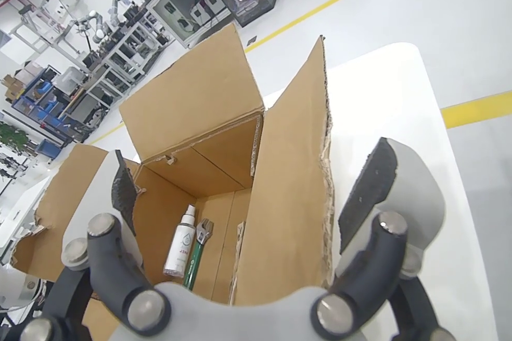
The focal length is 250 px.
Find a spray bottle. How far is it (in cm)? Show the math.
Position in the image: (180, 240)
Endpoints: (172, 276), (191, 205)
Apparent span = √((191 - 172)² + (276 - 205)²) = 73 px
Physical span ≈ 13.2 cm
Depth = focal length · physical span / apparent span = 250 · 13.2 / 73 = 45.2 cm
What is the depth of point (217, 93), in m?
0.34
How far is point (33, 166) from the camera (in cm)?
489.0
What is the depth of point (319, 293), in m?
0.06
